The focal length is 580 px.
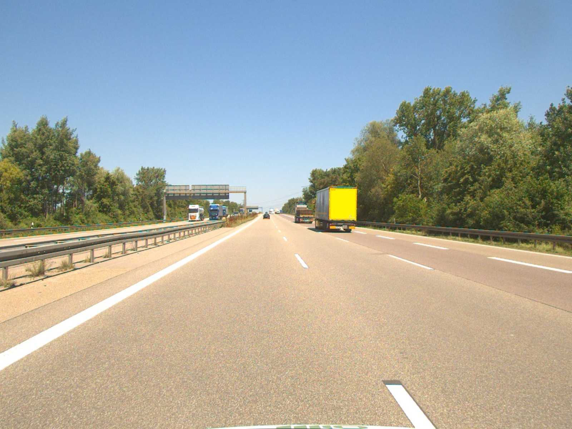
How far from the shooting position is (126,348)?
6622 millimetres

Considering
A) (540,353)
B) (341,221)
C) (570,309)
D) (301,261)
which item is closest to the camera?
(540,353)

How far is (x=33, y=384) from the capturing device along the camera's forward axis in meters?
5.19

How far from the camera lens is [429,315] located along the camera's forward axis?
9059 mm

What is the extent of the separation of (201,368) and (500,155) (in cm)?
4214

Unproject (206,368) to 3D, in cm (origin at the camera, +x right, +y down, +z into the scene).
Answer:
(-79, 146, 577)

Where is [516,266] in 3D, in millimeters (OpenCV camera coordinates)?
(7197, 1558, 17982)

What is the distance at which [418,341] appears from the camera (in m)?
7.07

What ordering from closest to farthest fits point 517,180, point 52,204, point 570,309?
point 570,309, point 517,180, point 52,204

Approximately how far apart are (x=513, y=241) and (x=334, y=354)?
2957 centimetres

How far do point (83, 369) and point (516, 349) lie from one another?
4.85 metres

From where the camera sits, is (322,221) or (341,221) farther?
(322,221)

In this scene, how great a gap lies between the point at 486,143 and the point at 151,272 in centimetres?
3556

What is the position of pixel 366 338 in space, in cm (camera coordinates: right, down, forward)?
(102, 149, 732)

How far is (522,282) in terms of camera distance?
44.7 feet

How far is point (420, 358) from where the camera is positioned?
625cm

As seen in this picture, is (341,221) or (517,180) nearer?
(517,180)

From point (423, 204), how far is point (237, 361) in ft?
190

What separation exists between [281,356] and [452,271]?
1096cm

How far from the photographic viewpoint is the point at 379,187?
78226 mm

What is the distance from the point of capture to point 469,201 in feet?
143

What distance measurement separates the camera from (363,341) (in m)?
7.00

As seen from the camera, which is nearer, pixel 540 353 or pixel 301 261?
pixel 540 353
